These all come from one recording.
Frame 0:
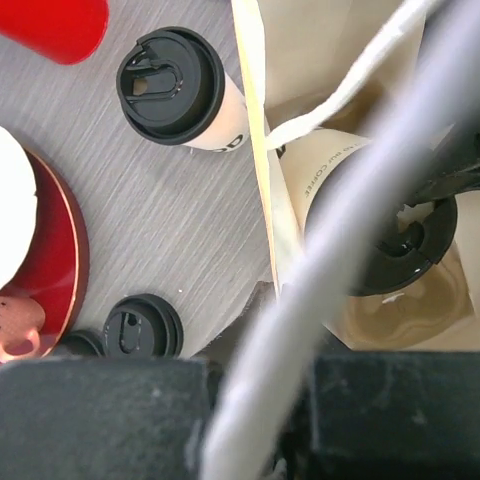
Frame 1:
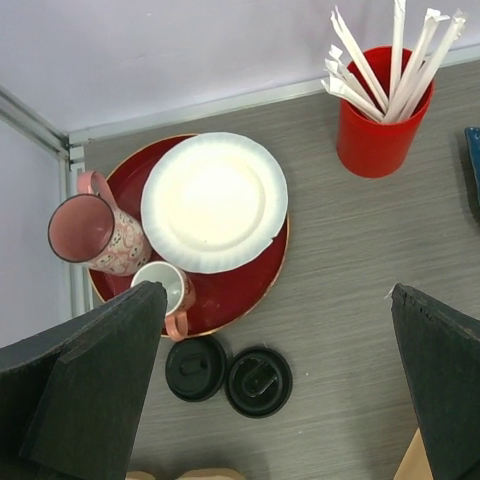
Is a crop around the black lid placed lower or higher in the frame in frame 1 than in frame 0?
lower
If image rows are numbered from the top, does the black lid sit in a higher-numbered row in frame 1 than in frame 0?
yes
